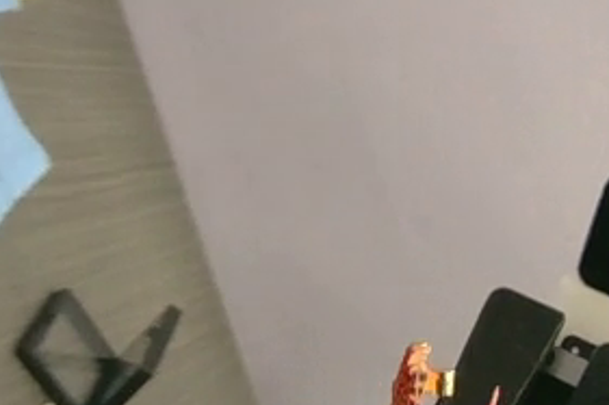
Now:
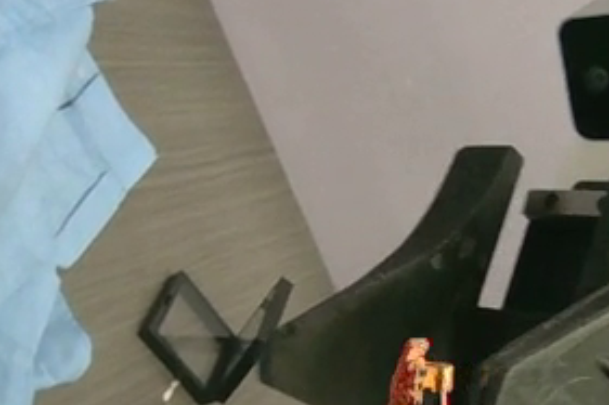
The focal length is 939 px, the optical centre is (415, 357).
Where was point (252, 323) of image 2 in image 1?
[136, 348]
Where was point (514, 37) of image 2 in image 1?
[427, 80]
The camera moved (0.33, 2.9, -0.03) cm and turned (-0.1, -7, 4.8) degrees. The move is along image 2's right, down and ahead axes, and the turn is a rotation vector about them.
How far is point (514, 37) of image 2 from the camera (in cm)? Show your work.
In image 1: (427, 80)
Lens distortion: small
Corrected for the turn = (427, 80) rotated by (0.1, 7, -4.8) degrees = (519, 71)
Parallax in y = 71 - 37 = 34 px
Pixels from centre = 71 - 357 = -286 px
Depth = (focal length * move down - pixels from centre * move ahead) / parallax = (939 * 2.9 - (-286) * (-0.03)) / 34 = (2723.1 - 8.58) / 34 = 2714.52 / 34 = 79.8 cm
